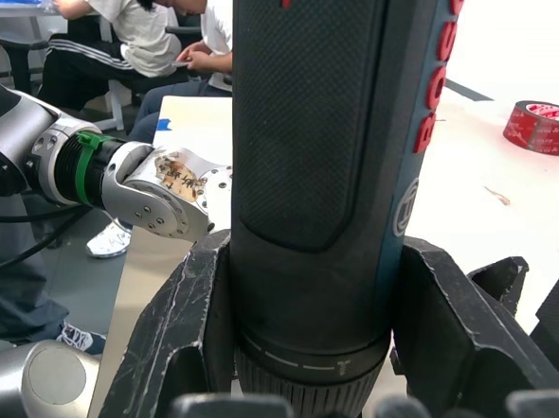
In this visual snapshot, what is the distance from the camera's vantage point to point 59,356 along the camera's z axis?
1.141 feet

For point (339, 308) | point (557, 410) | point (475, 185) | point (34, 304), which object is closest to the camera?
point (557, 410)

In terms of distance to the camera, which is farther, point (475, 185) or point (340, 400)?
point (475, 185)

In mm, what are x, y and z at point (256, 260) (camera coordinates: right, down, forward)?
(-4, 10, 70)

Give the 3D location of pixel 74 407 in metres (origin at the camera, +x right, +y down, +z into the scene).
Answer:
(-0.175, 0.170, 0.324)

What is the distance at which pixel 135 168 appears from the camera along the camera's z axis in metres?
0.265

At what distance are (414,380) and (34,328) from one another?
41.41 inches

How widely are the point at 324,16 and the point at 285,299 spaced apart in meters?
0.048

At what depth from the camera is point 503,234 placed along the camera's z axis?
0.354m

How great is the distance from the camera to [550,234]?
0.363 m

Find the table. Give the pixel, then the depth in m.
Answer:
[488, 225], 0.365 m

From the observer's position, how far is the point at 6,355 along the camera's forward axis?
0.344 meters

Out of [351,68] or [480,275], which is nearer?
[351,68]

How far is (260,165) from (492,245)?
34.0 cm

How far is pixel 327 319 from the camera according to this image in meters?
0.071

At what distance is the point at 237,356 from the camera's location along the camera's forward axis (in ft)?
0.287

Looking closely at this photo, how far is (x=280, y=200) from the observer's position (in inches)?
2.46

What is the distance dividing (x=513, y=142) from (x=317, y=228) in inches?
24.50
